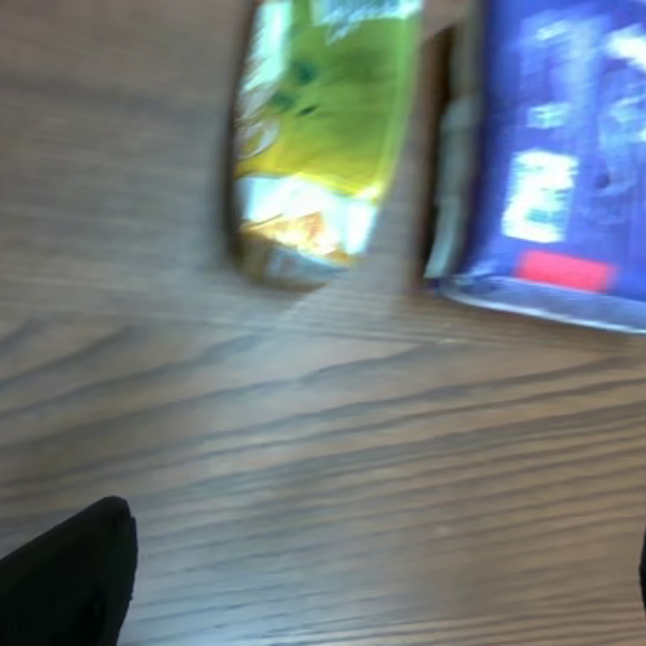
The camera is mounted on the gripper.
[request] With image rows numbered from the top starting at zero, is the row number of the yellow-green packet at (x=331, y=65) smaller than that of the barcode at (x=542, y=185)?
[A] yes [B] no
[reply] A
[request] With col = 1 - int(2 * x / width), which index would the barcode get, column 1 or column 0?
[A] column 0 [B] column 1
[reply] A
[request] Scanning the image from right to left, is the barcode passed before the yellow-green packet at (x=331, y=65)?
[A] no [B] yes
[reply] B
